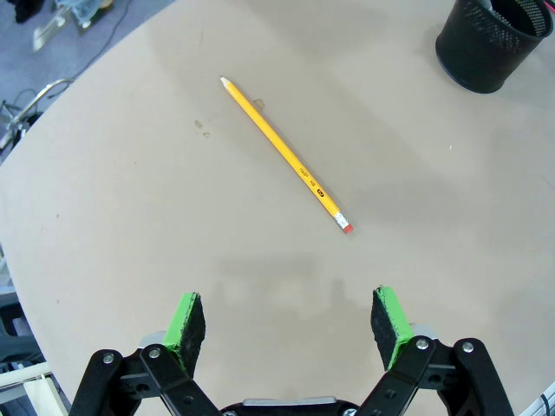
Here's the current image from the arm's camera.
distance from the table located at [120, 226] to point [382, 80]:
27.5 centimeters
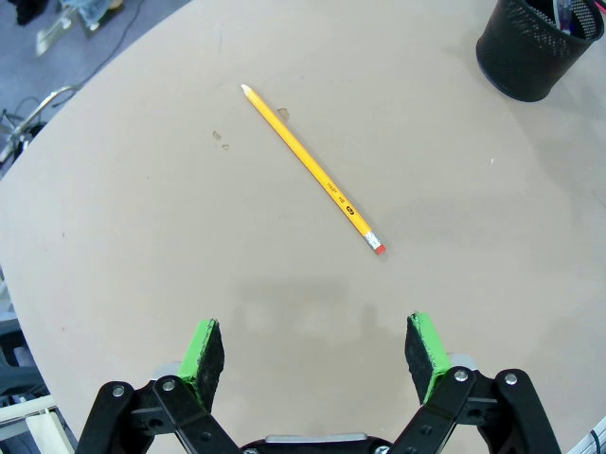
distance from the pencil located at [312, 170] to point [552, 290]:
21.3 centimeters
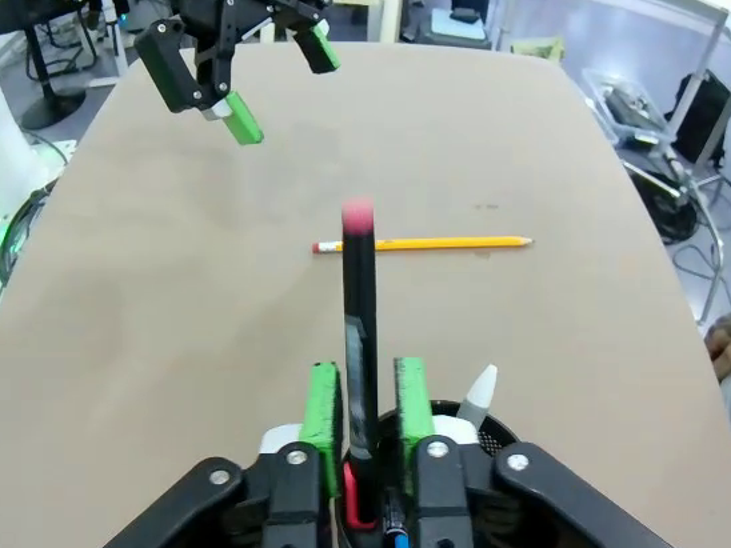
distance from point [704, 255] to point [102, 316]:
196.2 centimeters
